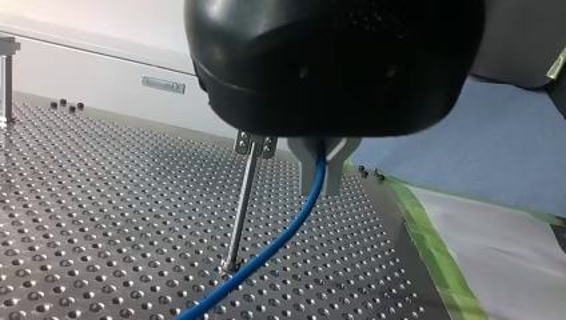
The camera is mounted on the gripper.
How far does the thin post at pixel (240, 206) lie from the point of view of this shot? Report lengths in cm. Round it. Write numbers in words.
thirty-three centimetres
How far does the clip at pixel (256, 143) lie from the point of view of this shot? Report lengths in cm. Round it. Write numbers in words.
thirty-one centimetres
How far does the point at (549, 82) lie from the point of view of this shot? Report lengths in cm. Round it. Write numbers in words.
one hundred eight centimetres
